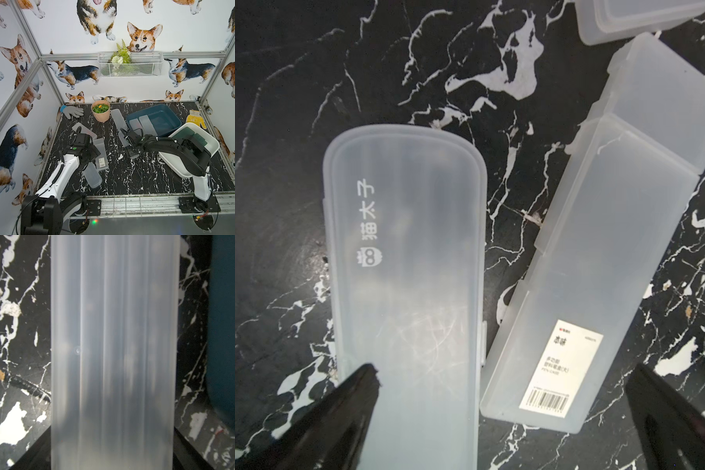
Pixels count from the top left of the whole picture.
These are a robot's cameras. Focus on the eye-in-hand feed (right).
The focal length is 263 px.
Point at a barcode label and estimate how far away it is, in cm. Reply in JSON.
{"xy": [561, 368], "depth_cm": 15.3}
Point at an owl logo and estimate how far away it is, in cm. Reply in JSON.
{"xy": [370, 257], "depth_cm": 12.8}
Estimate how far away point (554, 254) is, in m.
0.140
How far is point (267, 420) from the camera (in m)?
0.146
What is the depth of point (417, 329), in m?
0.144
